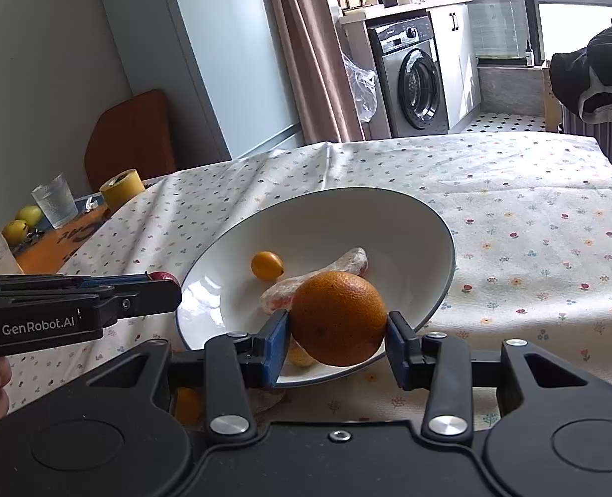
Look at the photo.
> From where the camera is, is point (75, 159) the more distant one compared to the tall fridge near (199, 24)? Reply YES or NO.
YES
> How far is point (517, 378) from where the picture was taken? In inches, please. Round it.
The camera is 3 inches from point (517, 378).
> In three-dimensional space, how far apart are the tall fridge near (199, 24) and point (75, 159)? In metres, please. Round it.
It's about 0.72 metres.
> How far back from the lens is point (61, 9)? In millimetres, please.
Around 967 millimetres.
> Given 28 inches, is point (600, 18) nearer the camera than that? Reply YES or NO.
NO
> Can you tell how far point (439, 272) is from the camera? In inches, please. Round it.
Roughly 9 inches.
